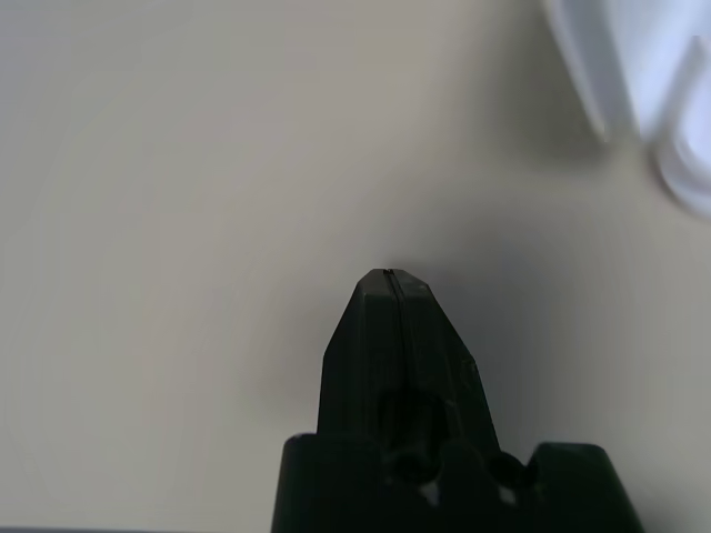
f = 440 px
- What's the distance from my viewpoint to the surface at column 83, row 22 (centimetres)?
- 22.4 centimetres or so.
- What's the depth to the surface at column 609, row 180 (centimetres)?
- Close to 10.9 centimetres.
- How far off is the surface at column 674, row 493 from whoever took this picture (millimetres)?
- 96 millimetres from the camera.
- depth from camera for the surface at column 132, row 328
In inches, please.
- Maybe 7.0 inches.
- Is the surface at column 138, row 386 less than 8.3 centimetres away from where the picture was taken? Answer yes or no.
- No.
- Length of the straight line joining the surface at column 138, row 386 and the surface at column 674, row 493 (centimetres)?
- Roughly 17.6 centimetres.
